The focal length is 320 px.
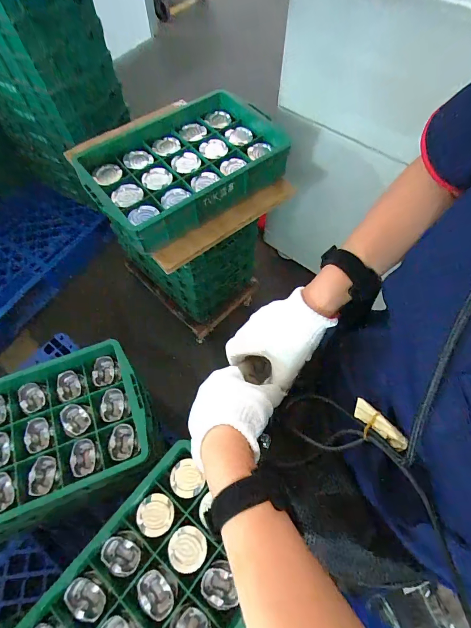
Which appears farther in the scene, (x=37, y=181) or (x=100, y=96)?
(x=37, y=181)

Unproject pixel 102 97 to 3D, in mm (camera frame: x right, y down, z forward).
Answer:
(-439, -718, 1071)

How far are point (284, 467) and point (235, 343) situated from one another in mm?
144

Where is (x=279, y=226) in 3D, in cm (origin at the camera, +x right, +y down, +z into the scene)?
(13.3, -26.4, 97.4)

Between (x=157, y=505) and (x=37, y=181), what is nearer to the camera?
(x=157, y=505)

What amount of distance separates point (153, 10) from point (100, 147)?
165.8cm

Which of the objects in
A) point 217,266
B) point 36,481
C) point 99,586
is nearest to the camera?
point 99,586

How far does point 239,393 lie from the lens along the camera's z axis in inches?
12.85

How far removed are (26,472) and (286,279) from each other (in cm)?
99.0

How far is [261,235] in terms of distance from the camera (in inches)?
40.45

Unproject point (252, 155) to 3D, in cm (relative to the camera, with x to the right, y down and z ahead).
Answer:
(4.7, -42.9, 87.6)

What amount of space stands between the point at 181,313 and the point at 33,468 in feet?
2.148

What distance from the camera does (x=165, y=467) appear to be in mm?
715

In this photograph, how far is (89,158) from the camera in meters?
0.822

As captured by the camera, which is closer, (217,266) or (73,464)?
(73,464)

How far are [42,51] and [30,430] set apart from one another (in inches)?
40.01

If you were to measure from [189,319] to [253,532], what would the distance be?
104.5 centimetres

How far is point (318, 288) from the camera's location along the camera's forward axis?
0.351 metres

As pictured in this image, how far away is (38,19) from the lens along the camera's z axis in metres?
0.787

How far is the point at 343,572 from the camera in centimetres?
29.5

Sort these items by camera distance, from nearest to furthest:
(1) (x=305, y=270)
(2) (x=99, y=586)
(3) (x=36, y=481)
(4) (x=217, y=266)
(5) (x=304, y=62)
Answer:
(2) (x=99, y=586)
(3) (x=36, y=481)
(5) (x=304, y=62)
(4) (x=217, y=266)
(1) (x=305, y=270)

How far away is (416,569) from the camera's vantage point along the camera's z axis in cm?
28.4

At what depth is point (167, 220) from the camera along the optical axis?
0.761 meters
